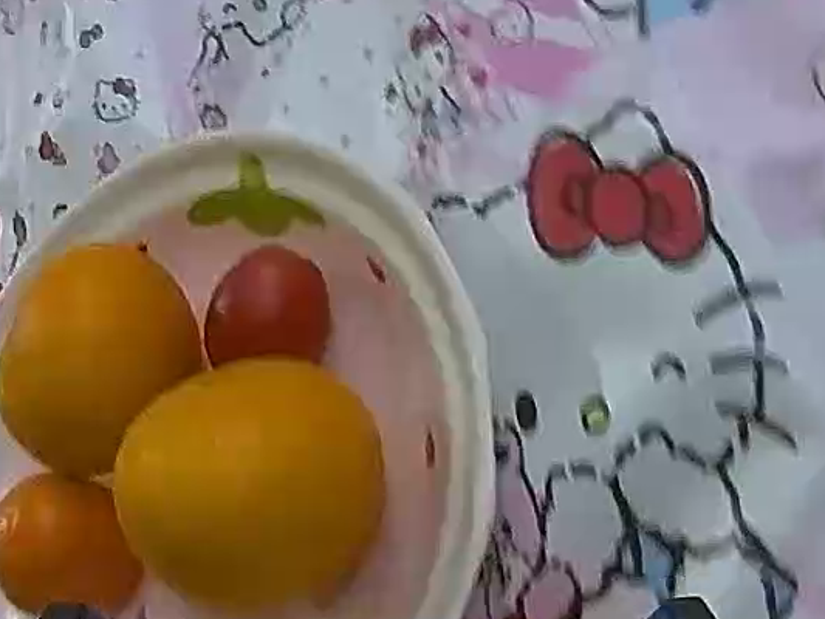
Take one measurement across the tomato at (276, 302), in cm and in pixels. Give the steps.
True span ≈ 3.1 cm
Edge pixels: (209, 305), (328, 301)
Span in pixels = √((328 − 209)² + (305 − 301)²) = 119 px
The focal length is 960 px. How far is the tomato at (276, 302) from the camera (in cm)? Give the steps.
Depth = focal length × true span ÷ span in pixels = 960 × 3.1 ÷ 119 = 25.0 cm
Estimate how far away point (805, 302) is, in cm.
17.8
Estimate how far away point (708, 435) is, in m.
0.185
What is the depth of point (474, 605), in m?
0.207
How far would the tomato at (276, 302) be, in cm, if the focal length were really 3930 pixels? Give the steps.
Depth = focal length × true span ÷ span in pixels = 3930 × 3.1 ÷ 119 = 102.4 cm
